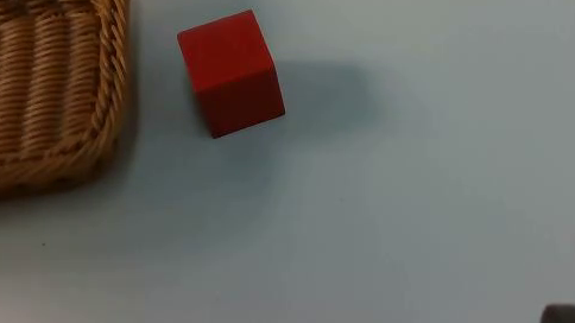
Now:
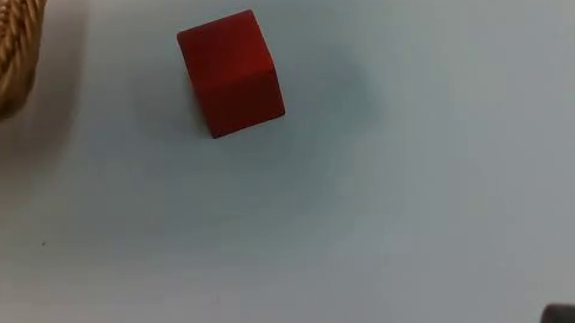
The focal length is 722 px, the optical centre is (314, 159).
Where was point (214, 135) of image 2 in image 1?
[214, 136]
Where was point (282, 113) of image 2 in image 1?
[282, 113]
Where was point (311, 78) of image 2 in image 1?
[312, 78]
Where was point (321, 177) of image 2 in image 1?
[321, 177]
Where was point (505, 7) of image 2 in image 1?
[506, 6]
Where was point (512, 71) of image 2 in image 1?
[513, 70]
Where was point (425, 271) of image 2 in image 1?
[427, 271]
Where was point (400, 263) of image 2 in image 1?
[402, 262]
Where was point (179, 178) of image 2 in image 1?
[180, 179]
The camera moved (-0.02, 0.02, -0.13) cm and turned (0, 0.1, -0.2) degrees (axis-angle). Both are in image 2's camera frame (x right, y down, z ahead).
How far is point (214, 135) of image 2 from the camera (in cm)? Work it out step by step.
Same point in image 1: (214, 136)
Lens distortion: small
With the camera's turn undone = (214, 136) rotated by (0, -0.1, 0.2) degrees = (213, 136)
Disparity in x = 213 - 214 = -1 px, too small to triangulate
Depth ~ 45.3 cm
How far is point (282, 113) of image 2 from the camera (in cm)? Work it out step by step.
Same point in image 1: (282, 113)
Lens distortion: small
With the camera's turn undone = (282, 113) rotated by (0, -0.1, 0.2) degrees = (281, 113)
Disparity in x = 281 - 282 = -1 px, too small to triangulate
Depth ~ 45.5 cm
